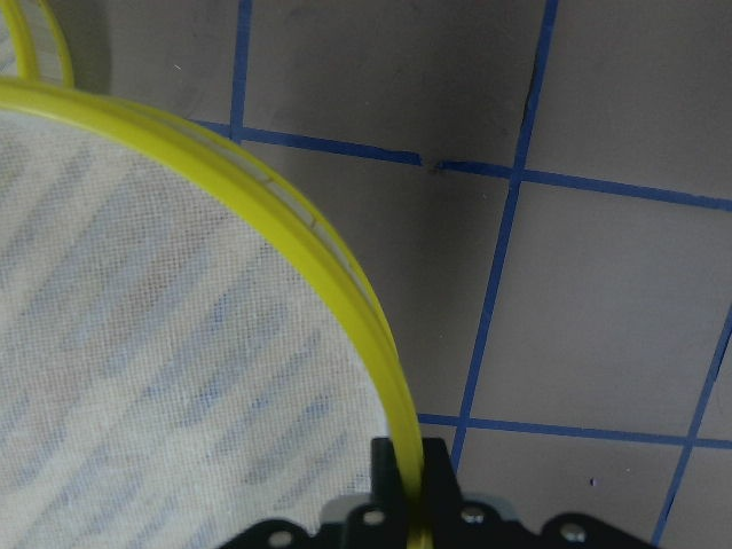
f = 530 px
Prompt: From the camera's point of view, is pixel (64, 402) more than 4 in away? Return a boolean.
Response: true

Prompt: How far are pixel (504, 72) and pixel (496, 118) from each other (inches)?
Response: Roughly 1.4 in.

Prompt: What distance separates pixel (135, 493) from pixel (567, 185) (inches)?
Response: Just about 15.8 in.

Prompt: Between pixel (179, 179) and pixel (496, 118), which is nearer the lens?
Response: Pixel (179, 179) is closer.

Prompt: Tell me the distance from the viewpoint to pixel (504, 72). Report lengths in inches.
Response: Depth: 16.7 in.

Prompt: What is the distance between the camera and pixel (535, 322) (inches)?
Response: It's about 19.1 in away.

